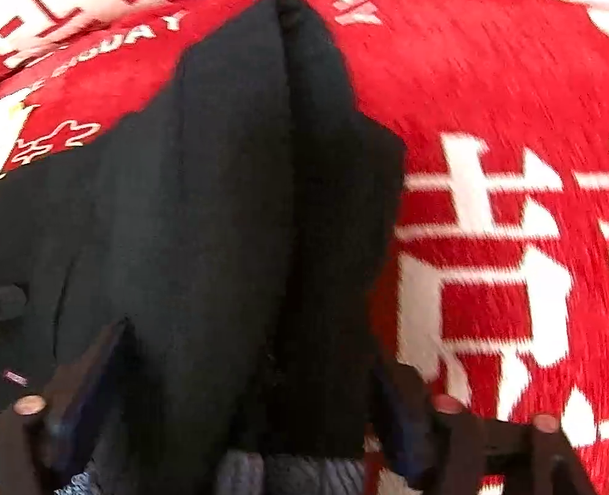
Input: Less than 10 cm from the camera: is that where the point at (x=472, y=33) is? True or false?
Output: false
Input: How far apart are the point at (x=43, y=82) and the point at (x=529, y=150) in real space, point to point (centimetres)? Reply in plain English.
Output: Estimated: 54 cm.
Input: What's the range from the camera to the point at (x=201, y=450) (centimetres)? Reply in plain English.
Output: That's 9 cm.
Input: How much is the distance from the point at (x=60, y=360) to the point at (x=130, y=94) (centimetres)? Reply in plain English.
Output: Roughly 28 cm in a straight line.
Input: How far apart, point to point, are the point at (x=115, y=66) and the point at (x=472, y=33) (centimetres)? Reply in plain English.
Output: About 36 cm, straight-line.
